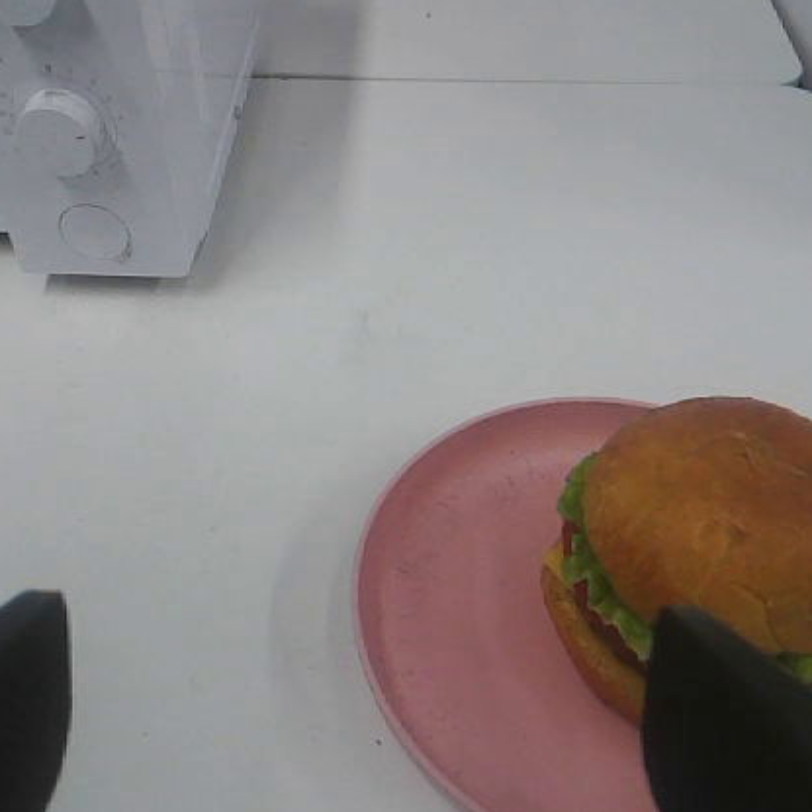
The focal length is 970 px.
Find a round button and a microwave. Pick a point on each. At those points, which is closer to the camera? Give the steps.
Round button: at (92, 231), depth: about 47.7 cm
Microwave: at (59, 114), depth: about 42.6 cm
Comparison: 42.6 < 47.7
Closer to the camera: microwave
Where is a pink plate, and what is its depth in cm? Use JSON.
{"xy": [480, 691], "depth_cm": 35.7}
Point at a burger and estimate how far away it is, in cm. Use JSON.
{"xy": [719, 505], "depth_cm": 29.8}
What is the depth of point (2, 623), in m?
0.106
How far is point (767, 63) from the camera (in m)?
0.668
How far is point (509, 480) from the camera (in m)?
0.417
